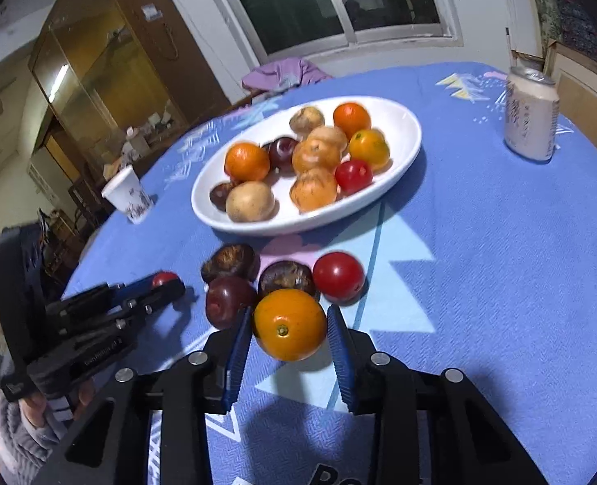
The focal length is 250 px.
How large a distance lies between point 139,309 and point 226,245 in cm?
8.8

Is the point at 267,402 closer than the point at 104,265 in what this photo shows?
Yes

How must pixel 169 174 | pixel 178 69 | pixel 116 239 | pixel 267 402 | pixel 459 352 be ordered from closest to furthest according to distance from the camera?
pixel 459 352 → pixel 267 402 → pixel 116 239 → pixel 169 174 → pixel 178 69

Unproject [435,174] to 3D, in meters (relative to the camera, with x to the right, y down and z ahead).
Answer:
(0.127, -0.063, 0.204)

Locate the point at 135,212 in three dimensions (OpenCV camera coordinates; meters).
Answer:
(-0.276, -0.052, 0.363)

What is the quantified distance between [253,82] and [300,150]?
1046 mm

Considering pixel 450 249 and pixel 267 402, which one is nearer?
pixel 267 402

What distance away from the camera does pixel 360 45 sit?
985mm

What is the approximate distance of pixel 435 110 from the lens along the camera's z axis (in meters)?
0.276

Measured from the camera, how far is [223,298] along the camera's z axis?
5.89 inches

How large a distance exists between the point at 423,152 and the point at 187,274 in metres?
0.273

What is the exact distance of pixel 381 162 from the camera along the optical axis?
0.204 metres

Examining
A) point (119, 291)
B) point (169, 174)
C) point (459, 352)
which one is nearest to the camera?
point (459, 352)

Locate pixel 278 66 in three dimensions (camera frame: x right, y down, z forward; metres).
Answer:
(-0.081, -0.786, 0.929)

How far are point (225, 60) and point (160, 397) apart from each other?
5.204ft

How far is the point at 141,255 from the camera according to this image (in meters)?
0.295

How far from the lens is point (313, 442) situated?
0.344ft

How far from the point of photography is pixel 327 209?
0.164 metres

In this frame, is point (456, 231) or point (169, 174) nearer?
point (456, 231)

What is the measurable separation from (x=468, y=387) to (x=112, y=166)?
1879mm

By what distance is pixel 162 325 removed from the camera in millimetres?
200

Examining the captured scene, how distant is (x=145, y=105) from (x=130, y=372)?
183.4 centimetres

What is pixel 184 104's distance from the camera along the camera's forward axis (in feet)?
3.440
